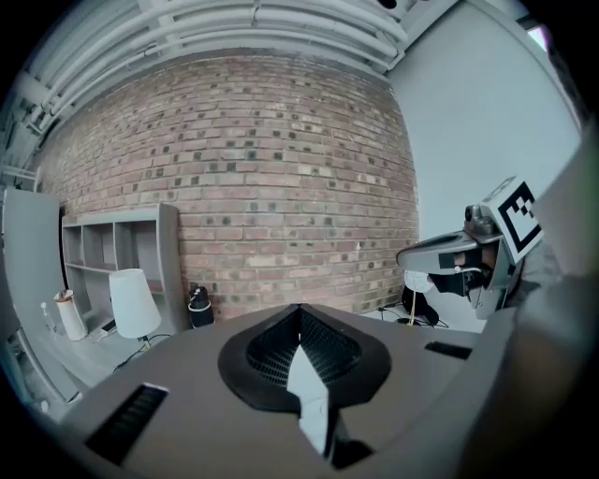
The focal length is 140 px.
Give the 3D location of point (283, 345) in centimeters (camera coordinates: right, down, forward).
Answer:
(-1.0, 6.7, 7.6)

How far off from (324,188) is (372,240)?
377 mm

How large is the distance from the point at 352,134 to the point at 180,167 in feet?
2.916

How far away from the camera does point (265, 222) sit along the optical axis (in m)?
0.583

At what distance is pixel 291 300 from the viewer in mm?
627

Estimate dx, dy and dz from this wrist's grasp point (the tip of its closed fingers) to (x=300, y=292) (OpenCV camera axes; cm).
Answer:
(0.0, 19.7, 52.5)

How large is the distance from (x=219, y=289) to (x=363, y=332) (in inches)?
25.60

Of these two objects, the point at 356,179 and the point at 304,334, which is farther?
the point at 356,179

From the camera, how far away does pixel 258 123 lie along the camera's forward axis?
54.5 cm

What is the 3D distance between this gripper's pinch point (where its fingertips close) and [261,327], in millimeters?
53

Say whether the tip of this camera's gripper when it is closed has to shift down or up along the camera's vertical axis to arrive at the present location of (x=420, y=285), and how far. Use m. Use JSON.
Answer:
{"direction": "down", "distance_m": 0.127}

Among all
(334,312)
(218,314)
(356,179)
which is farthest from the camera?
(356,179)

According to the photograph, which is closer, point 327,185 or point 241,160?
point 241,160

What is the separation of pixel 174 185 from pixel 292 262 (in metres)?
0.636

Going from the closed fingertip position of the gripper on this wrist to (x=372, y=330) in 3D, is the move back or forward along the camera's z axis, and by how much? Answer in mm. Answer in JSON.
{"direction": "back", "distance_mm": 52}

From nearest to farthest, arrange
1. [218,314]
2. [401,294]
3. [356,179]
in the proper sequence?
[218,314] < [356,179] < [401,294]

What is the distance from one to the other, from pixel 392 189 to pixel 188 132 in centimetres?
113.7

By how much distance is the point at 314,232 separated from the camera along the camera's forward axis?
0.635 meters

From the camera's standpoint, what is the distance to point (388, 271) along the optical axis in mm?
753

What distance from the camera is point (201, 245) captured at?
0.528 meters

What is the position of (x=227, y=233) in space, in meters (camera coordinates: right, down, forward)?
(-0.297, -0.022, 0.551)

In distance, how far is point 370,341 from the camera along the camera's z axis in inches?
1.93

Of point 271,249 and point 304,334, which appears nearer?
point 304,334

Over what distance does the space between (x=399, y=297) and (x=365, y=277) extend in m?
0.365

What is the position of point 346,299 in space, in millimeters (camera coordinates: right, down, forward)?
(252, 325, 694)

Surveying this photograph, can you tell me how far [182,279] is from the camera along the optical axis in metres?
0.511

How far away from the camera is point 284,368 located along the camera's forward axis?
76 millimetres
